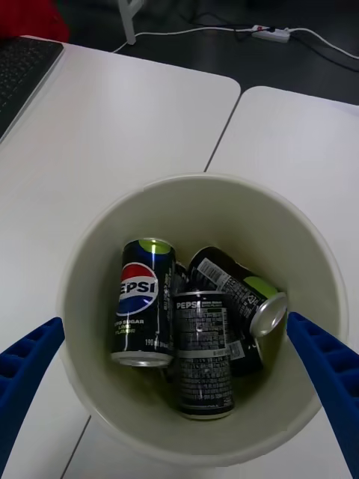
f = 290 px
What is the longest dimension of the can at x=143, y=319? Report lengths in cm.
Roughly 11.0 centimetres.
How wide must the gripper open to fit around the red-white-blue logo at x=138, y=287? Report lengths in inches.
Roughly 1.3 inches.
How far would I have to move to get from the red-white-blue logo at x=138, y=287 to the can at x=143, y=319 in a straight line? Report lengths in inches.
Roughly 1.1 inches.
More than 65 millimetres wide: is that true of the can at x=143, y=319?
No.
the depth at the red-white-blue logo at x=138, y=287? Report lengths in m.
Roughly 0.250 metres.
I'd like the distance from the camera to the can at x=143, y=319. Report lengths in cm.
Roughly 23.7 centimetres.
